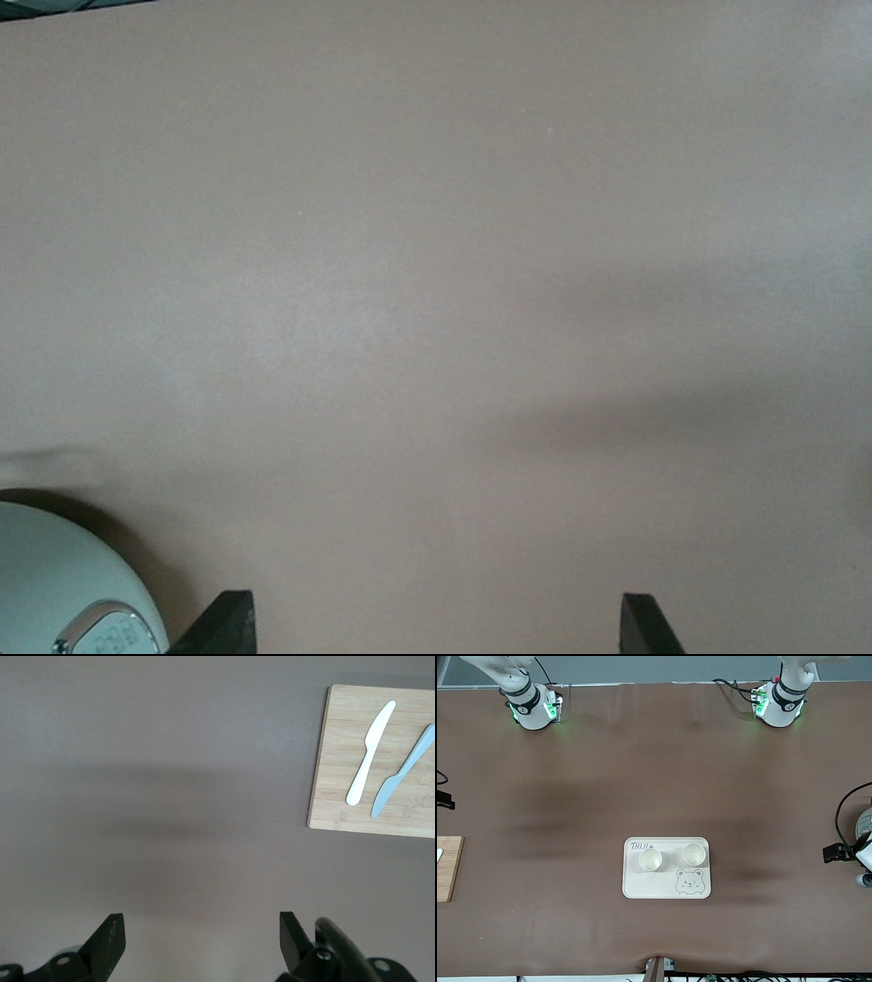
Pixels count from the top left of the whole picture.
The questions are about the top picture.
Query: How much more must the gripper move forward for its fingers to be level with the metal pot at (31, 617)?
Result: Approximately 18.0 cm.
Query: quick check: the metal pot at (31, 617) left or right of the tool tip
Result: Left, I think.
